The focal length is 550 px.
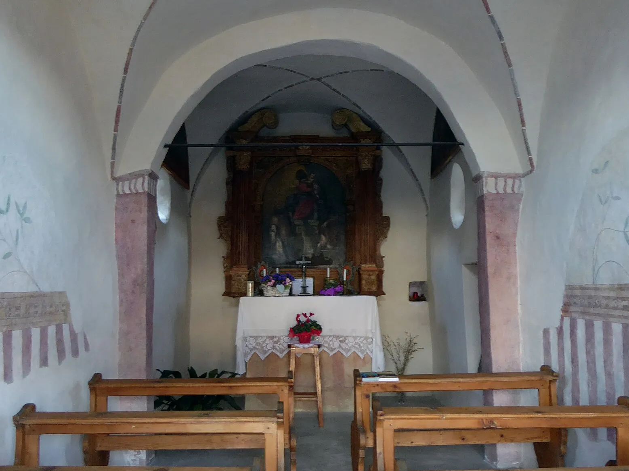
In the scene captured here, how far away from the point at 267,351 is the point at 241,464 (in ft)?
5.84

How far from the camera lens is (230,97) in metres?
7.42

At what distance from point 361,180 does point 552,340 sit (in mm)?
4482

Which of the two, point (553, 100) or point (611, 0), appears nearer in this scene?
point (611, 0)

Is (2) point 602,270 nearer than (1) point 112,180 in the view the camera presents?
Yes

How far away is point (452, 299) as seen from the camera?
690cm

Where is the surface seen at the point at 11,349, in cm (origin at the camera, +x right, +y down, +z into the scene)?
(-164, 62, 291)

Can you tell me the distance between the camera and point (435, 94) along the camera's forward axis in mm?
5072

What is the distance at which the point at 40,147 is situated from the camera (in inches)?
131

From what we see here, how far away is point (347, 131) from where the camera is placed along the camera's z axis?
27.3ft

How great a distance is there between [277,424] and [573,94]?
298 cm

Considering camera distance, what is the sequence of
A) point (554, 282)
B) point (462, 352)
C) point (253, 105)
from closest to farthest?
point (554, 282), point (462, 352), point (253, 105)

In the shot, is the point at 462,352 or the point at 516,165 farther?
the point at 462,352

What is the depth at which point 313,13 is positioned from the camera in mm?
5057

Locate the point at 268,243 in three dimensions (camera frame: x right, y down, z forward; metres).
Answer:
(-0.69, 0.12, 8.13)

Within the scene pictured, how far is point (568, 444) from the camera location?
3.85m

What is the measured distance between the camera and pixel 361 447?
3.48 metres

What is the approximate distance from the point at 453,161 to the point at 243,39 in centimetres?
314

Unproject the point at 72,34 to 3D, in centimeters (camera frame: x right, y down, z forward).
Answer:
(-178, -149, 400)

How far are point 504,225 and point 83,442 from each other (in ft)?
12.0

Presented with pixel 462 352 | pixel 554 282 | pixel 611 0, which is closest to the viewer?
pixel 611 0

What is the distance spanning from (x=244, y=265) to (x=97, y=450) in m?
4.33

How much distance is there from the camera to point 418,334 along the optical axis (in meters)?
8.13
